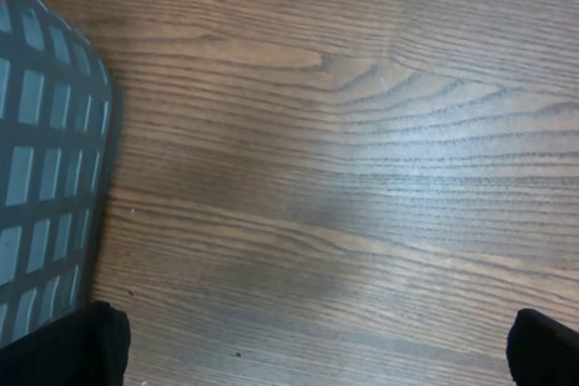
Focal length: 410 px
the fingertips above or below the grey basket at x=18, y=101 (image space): Below
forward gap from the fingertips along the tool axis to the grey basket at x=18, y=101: 0.094 m
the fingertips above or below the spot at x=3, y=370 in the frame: Above
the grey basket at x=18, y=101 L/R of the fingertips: Left
